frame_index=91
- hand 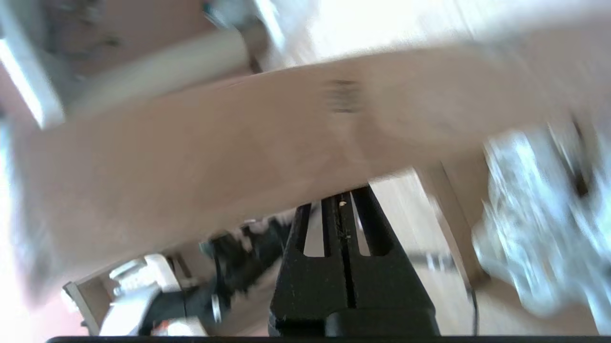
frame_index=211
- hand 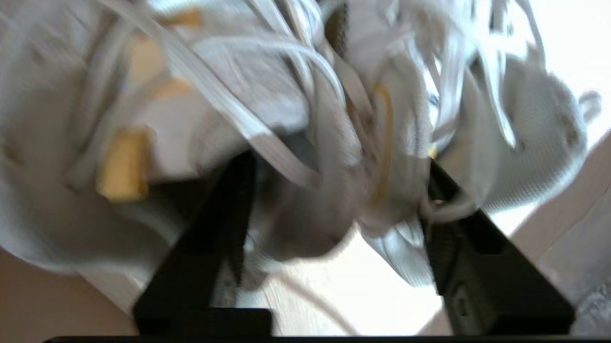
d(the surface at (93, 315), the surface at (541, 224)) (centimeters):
47.1
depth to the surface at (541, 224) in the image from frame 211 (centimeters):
34.8
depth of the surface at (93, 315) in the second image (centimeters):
27.3
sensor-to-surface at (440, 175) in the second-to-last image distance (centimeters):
50.7
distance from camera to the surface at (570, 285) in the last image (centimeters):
42.9
